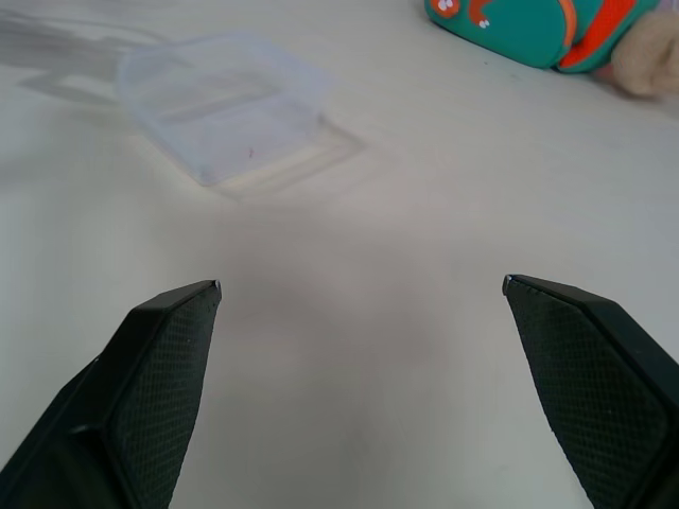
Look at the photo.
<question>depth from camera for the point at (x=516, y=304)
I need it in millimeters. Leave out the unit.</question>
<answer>98</answer>
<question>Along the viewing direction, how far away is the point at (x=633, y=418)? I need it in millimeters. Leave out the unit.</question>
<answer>61</answer>
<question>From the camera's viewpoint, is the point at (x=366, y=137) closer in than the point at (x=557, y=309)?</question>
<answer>No.</answer>
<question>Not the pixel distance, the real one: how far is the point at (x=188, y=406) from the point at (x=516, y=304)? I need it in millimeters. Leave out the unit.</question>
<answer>75</answer>
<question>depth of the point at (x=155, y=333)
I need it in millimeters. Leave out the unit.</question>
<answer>70</answer>
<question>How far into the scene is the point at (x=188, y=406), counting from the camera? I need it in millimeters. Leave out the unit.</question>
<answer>81</answer>
